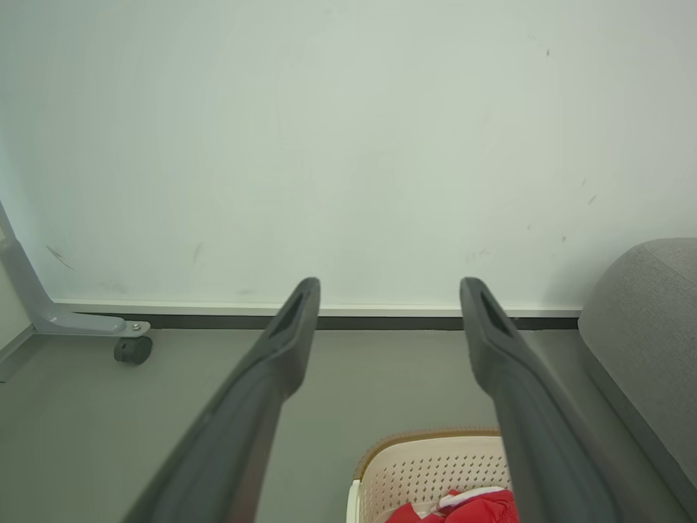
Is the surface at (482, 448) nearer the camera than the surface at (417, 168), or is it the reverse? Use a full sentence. In the comparison between the surface at (482, 448) and the surface at (417, 168), the closer to the camera is the surface at (482, 448).
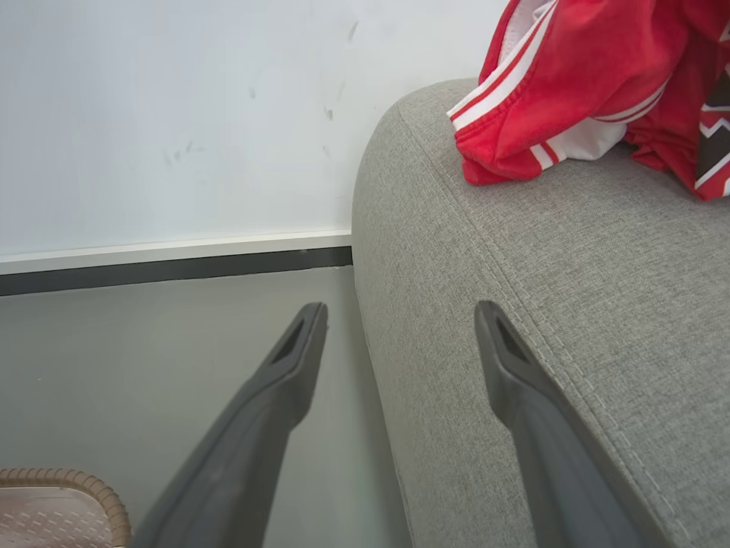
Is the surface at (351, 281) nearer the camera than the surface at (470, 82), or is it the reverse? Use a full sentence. In the comparison between the surface at (351, 281) and the surface at (470, 82), the closer to the camera is the surface at (470, 82).
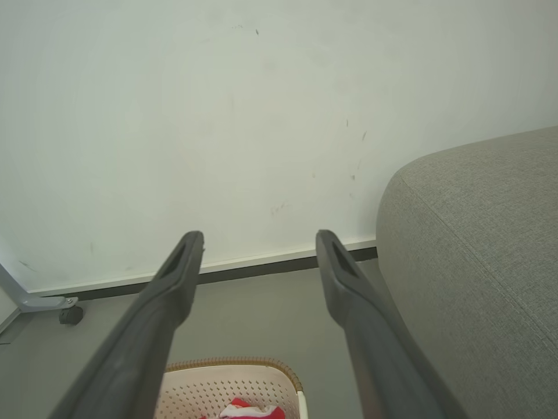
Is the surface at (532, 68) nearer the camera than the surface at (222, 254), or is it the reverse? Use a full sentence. In the comparison between the surface at (532, 68) and the surface at (222, 254), the closer to the camera is the surface at (532, 68).
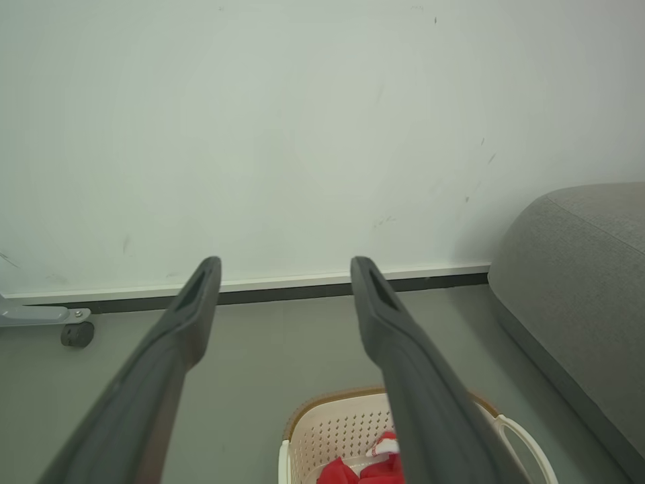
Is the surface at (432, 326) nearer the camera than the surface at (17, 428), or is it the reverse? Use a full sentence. In the comparison between the surface at (432, 326) and the surface at (17, 428), the closer to the camera is the surface at (17, 428).
